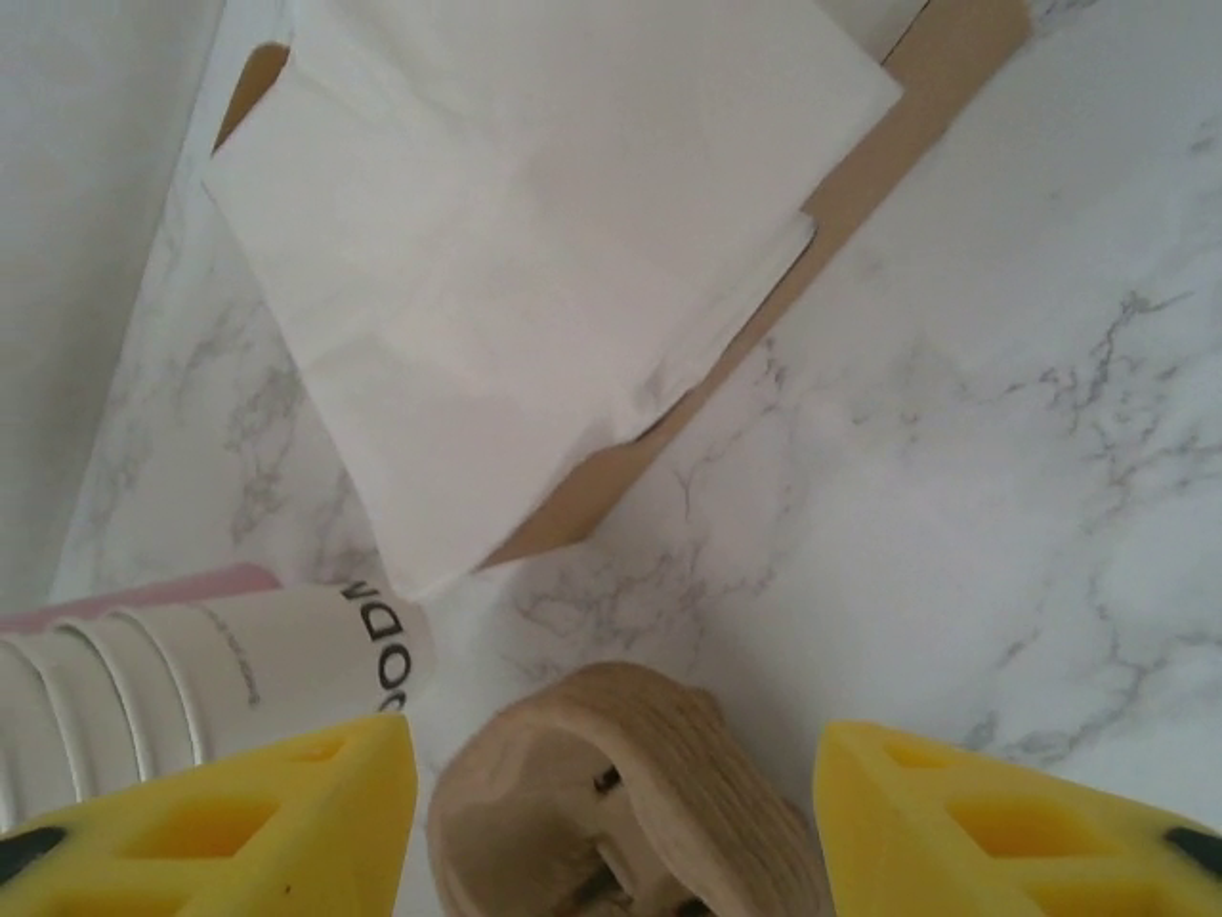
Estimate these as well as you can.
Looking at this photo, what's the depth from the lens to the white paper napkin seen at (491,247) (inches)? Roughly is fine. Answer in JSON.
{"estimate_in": 9}
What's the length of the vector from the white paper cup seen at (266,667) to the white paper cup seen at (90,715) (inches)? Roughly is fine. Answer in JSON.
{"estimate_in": 2}
